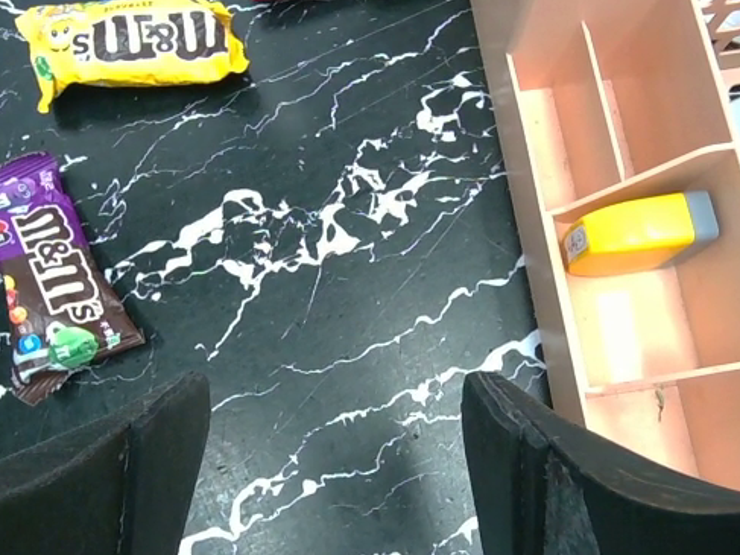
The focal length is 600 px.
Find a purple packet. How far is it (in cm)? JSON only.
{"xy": [14, 210], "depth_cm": 29.8}
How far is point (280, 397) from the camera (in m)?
0.292
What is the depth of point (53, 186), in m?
0.306
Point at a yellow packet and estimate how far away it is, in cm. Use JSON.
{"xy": [173, 38], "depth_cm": 31.0}
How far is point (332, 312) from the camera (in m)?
0.300
